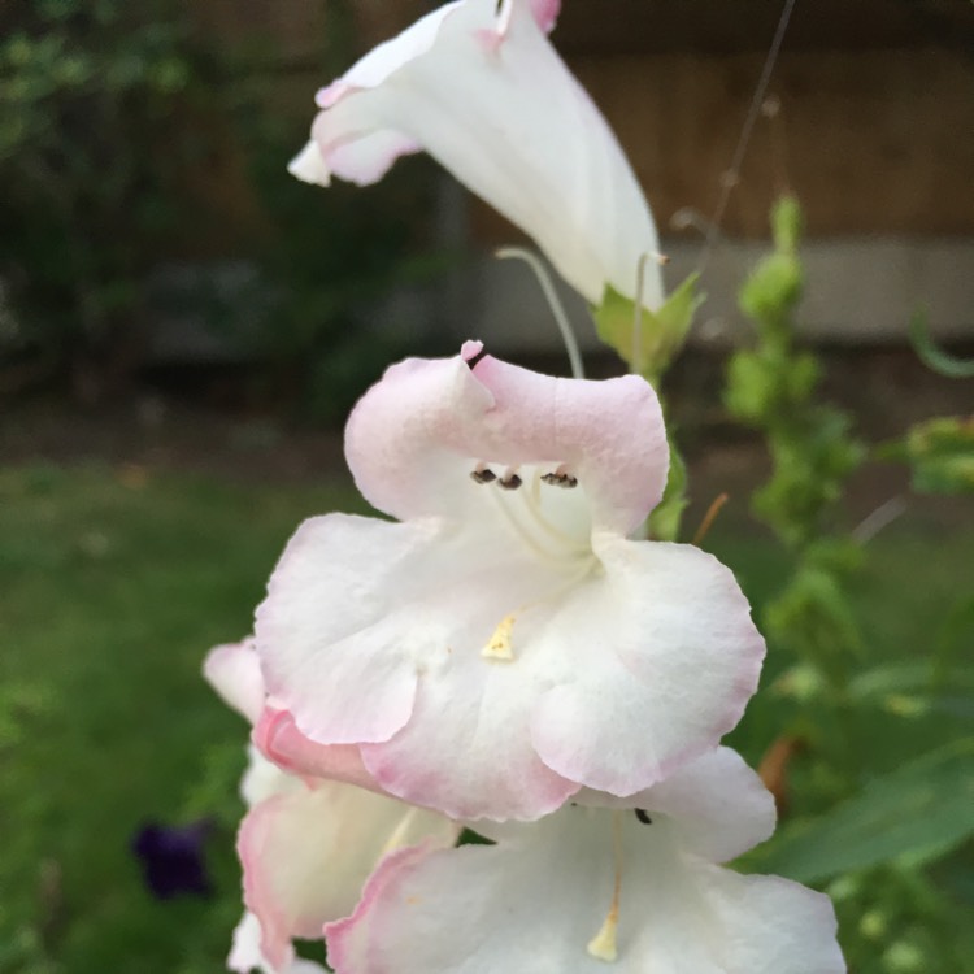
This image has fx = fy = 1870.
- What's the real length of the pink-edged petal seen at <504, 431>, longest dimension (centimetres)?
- approx. 2.5 cm
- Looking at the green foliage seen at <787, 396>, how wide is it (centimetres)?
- approx. 1.5 cm
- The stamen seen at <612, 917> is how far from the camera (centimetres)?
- approx. 15.2 cm
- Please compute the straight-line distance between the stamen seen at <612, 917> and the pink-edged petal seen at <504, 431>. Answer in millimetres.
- approx. 41 mm
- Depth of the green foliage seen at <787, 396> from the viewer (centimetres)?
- approx. 25.4 cm
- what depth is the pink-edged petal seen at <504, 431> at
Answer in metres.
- approx. 0.146 m
